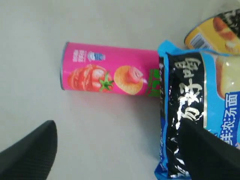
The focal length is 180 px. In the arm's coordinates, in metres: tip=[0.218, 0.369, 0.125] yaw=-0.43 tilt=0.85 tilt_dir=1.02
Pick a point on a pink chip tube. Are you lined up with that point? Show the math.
Pink chip tube: pixel (108, 73)
Spot straight below the gripper: (102, 154)
Error right in the image ≈ -0.001 m
Error up in the image ≈ 0.086 m
Image right, in the arm's axes = (cos(yaw), sin(yaw)) = (cos(-0.43), sin(-0.43)) = (0.909, -0.417)
Image up, in the arm's axes = (-sin(yaw), cos(yaw)) = (0.417, 0.909)
Move = error right * image right + error up * image up = -0.001 * (0.909, -0.417) + 0.086 * (0.417, 0.909) = (0.035, 0.079) m
New position = tip + move = (0.218, 0.369) + (0.035, 0.079) = (0.253, 0.448) m
Length of the move = sqrt(0.035^2 + 0.079^2) = 0.086 m
Lined up (within 0.02 m)? 0.086 >= 0.02, so no
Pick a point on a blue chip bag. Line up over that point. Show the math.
Blue chip bag: pixel (198, 112)
Spot straight below the gripper: (102, 154)
Error right in the image ≈ 0.094 m
Error up in the image ≈ 0.037 m
Image right, in the arm's axes = (cos(yaw), sin(yaw)) = (cos(-0.43), sin(-0.43)) = (0.909, -0.417)
Image up, in the arm's axes = (-sin(yaw), cos(yaw)) = (0.417, 0.909)
Move = error right * image right + error up * image up = 0.094 * (0.909, -0.417) + 0.037 * (0.417, 0.909) = (0.101, -0.006) m
New position = tip + move = (0.218, 0.369) + (0.101, -0.006) = (0.319, 0.363) m
Length of the move = sqrt(0.101^2 + (-0.006)^2) = 0.101 m
Already lined up (within 0.02 m)? 0.101 >= 0.02, so no
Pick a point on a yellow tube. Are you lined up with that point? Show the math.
Yellow tube: pixel (216, 32)
Spot straight below the gripper: (102, 154)
Error right in the image ≈ 0.157 m
Error up in the image ≈ 0.170 m
Image right, in the arm's axes = (cos(yaw), sin(yaw)) = (cos(-0.43), sin(-0.43)) = (0.909, -0.417)
Image up, in the arm's axes = (-sin(yaw), cos(yaw)) = (0.417, 0.909)
Move = error right * image right + error up * image up = 0.157 * (0.909, -0.417) + 0.170 * (0.417, 0.909) = (0.214, 0.089) m
New position = tip + move = (0.218, 0.369) + (0.214, 0.089) = (0.432, 0.458) m
Length of the move = sqrt(0.214^2 + 0.089^2) = 0.232 m
Lined up (within 0.02 m)? 0.232 >= 0.02, so no
